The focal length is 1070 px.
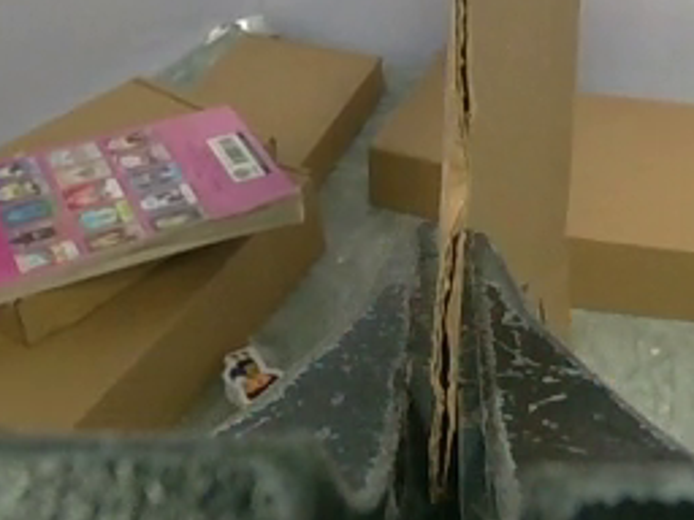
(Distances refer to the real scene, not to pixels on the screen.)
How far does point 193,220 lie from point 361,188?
0.220 meters

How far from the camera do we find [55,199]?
0.637 metres

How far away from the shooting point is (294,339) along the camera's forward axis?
685 millimetres

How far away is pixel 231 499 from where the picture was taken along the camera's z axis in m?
0.039

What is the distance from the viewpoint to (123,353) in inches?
23.29

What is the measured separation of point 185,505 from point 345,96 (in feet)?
2.717

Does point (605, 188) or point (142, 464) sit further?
point (605, 188)

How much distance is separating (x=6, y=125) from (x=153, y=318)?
30.5cm

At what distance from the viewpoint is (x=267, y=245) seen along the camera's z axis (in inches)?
26.74

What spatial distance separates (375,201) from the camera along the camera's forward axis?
791mm

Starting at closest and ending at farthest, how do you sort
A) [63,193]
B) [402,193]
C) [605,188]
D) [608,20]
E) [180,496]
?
[180,496] < [63,193] < [605,188] < [402,193] < [608,20]

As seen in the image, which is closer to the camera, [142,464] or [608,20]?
[142,464]

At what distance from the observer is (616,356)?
0.662 metres

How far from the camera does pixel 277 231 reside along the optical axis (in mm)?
687

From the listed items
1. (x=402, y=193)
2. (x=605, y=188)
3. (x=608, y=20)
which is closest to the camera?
(x=605, y=188)

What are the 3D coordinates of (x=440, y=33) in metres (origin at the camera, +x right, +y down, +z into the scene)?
(0.087, -0.211, 0.975)

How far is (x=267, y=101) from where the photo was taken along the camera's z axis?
2.798 feet

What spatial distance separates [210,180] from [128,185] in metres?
0.047

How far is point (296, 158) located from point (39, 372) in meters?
0.272

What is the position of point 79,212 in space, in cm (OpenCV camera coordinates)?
(-15.1, -2.9, 62.4)

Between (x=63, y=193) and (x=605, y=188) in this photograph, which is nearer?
(x=63, y=193)

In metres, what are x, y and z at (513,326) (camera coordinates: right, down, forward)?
(0.017, 0.007, 0.111)

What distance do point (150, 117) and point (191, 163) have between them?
0.074 m
